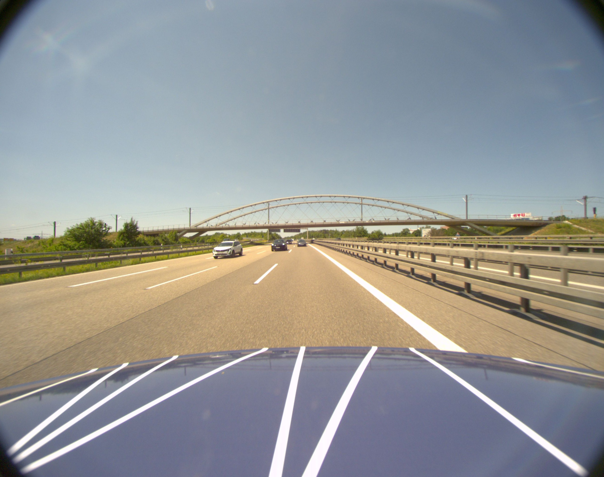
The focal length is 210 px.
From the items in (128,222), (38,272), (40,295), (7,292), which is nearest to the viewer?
(40,295)

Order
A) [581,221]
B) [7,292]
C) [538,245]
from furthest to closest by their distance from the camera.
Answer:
[581,221]
[538,245]
[7,292]

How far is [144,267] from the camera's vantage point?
50.7 feet

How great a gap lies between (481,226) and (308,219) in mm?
46482

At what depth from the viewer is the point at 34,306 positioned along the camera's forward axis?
6264 millimetres

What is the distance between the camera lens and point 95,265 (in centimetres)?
1487

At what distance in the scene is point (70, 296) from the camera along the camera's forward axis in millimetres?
7352

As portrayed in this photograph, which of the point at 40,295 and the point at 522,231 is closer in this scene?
the point at 40,295

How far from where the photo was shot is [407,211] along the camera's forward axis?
221 ft

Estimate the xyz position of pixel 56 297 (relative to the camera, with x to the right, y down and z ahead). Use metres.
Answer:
(-8.54, 1.96, 7.36)

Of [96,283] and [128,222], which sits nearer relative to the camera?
[96,283]

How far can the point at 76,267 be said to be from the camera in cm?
1607

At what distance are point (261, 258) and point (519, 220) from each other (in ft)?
233

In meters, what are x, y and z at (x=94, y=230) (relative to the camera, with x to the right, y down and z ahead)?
(-32.86, -1.69, 33.43)

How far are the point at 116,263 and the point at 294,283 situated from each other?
18122 millimetres

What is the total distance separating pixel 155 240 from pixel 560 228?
95.8 meters

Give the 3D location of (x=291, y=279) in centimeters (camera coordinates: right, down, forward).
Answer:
(-47, 160, 880)

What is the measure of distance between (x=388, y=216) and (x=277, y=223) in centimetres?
3226

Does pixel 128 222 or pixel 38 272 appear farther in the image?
pixel 128 222

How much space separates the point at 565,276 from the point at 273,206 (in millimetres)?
74134

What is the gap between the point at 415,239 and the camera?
4320cm

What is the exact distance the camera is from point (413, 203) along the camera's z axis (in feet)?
190

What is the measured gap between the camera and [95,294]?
7389 millimetres
